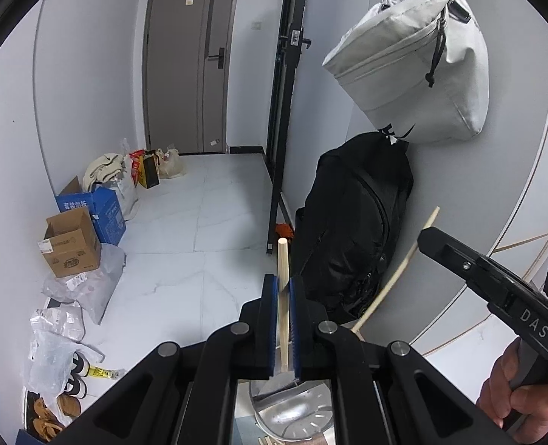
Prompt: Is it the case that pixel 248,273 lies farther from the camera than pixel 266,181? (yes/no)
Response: No.

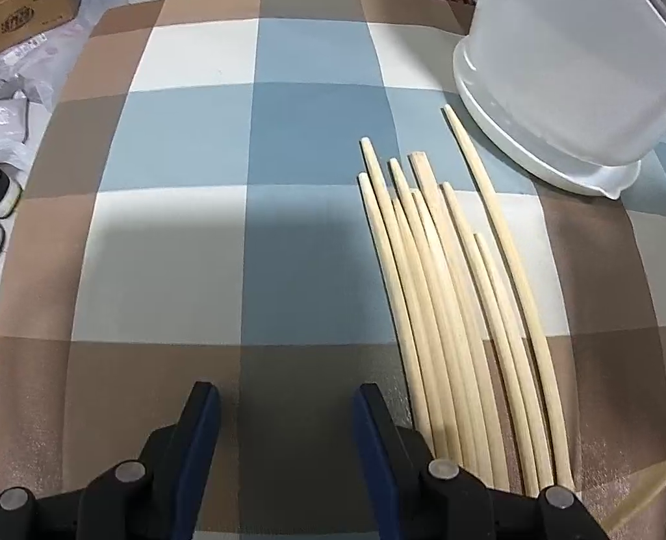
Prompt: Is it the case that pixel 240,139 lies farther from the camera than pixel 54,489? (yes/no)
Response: Yes.

